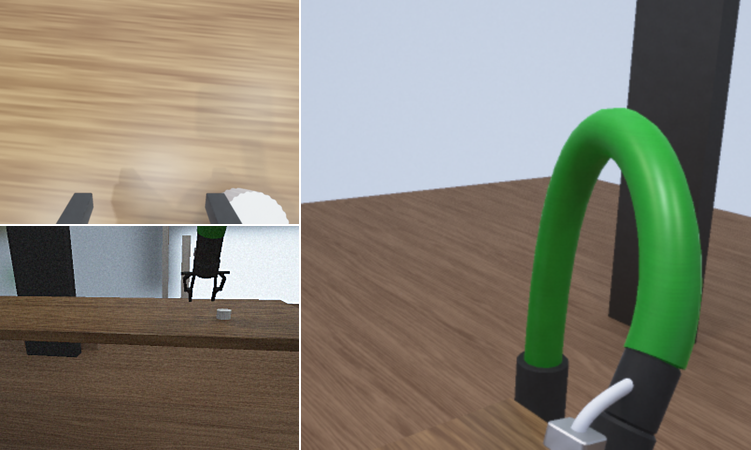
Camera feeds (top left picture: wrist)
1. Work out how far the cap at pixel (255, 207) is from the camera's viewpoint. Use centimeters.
The cap at pixel (255, 207) sits about 13.2 cm away.
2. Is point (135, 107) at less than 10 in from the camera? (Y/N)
Y
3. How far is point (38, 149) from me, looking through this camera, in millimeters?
Close to 163 mm.
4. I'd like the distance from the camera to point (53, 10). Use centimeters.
Close to 19.3 cm.
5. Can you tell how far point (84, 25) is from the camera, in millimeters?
The camera is 189 mm from point (84, 25).
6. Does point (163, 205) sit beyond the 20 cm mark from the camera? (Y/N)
N
